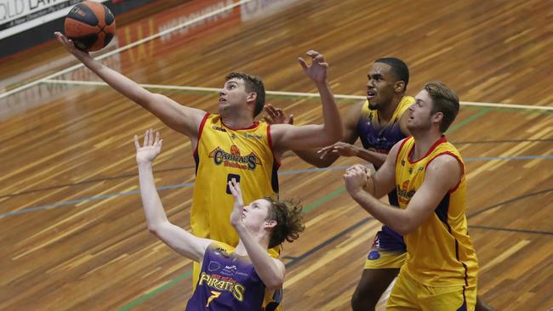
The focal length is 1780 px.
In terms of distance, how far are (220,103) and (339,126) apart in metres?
0.86

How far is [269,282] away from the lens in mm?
7909

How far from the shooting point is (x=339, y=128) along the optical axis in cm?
935

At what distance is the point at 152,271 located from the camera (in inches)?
520

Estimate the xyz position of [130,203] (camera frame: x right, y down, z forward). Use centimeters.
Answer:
(-127, 42, 1543)

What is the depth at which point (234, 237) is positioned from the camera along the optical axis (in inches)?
382

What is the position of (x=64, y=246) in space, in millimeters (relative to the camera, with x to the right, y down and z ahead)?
(-1696, 731, 14201)

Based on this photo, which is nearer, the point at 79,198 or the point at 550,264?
the point at 550,264

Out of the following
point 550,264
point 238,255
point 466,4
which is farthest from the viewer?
point 466,4

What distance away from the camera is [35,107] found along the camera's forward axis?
2022 cm

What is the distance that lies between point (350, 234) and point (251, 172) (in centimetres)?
408

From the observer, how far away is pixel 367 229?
13.8 m

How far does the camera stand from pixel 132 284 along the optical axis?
12908mm

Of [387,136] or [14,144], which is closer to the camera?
[387,136]

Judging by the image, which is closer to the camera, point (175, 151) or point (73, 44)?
point (73, 44)

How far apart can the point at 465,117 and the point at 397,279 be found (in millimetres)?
8248

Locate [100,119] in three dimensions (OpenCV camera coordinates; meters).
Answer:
(-1.90, -0.39, 19.19)

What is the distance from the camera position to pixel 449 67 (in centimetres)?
1982

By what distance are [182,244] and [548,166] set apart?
729cm

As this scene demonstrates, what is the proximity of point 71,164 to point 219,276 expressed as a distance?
923 centimetres

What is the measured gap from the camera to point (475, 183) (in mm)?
14798

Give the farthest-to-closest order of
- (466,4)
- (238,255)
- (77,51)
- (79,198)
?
(466,4), (79,198), (77,51), (238,255)

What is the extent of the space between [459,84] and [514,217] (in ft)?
17.7
